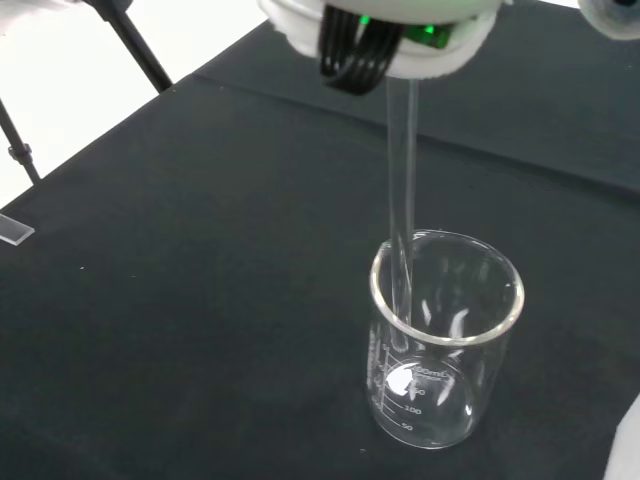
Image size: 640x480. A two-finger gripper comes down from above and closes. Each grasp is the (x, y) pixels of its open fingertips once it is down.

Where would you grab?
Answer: [[347, 301], [535, 341]]

